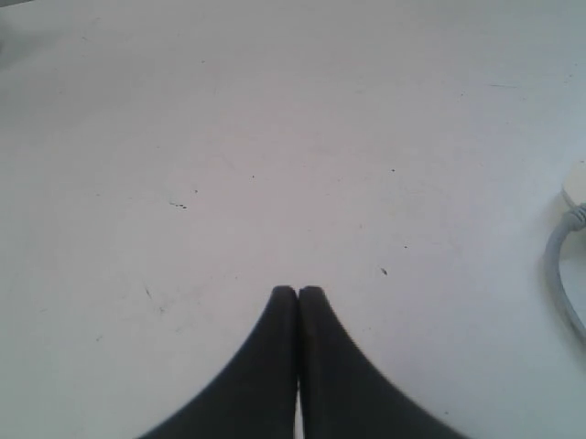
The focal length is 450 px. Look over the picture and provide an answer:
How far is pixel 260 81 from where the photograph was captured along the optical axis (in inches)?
15.08

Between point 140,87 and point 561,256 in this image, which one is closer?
point 561,256

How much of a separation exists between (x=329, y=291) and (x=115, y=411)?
0.112 metres

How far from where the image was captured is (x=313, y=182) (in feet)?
0.946

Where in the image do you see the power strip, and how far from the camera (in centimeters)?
(577, 187), 24.3 centimeters

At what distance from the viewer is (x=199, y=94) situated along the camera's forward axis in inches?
14.95

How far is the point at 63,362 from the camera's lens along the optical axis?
0.221 metres

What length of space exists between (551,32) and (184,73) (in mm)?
319

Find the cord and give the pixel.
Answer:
[555, 273]

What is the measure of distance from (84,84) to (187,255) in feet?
0.804

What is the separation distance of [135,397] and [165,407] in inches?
0.61

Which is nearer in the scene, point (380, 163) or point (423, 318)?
point (423, 318)

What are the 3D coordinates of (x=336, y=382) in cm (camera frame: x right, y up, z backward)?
(0.7, -3.0, -7.4)

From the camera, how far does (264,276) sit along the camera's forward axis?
0.242m

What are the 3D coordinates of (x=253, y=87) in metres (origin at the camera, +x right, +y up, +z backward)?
(-0.032, 0.094, -0.378)

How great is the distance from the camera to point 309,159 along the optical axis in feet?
0.999

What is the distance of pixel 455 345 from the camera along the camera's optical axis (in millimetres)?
204

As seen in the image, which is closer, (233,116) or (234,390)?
(234,390)

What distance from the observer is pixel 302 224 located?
10.40 inches
